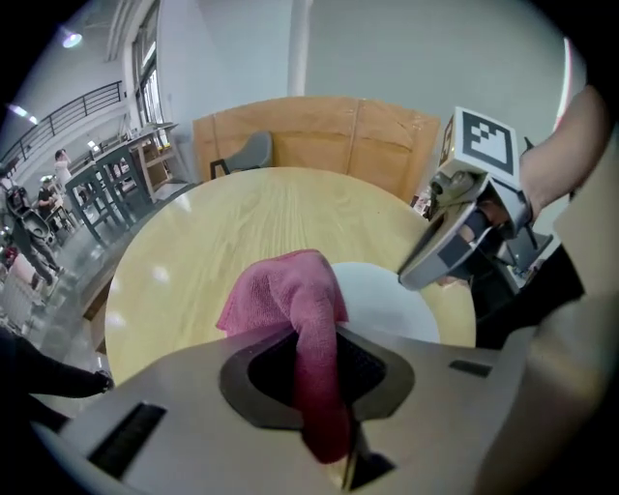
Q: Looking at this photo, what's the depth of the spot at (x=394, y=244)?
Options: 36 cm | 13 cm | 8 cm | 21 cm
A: 21 cm
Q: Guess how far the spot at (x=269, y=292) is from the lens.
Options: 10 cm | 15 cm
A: 10 cm
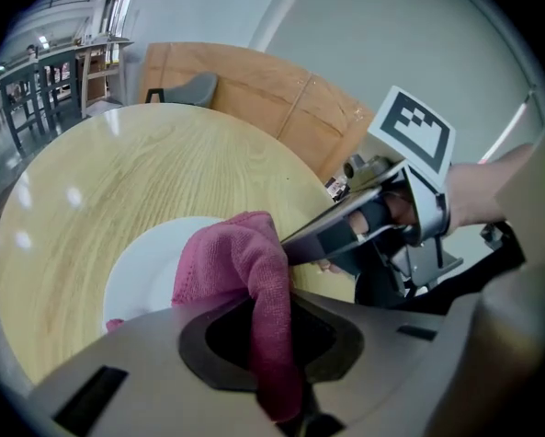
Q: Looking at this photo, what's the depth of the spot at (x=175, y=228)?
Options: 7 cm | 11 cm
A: 11 cm
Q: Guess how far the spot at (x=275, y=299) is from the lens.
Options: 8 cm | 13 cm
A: 8 cm
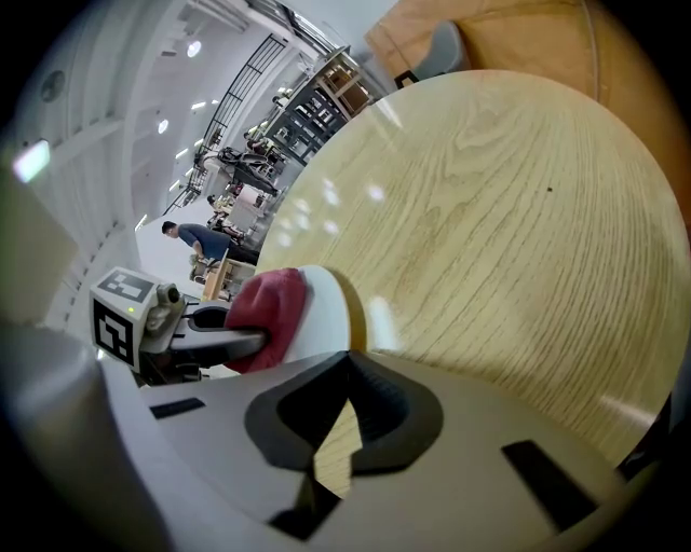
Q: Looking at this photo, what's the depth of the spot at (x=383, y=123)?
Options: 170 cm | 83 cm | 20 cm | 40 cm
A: 20 cm
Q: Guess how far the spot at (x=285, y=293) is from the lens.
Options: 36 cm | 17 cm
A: 17 cm
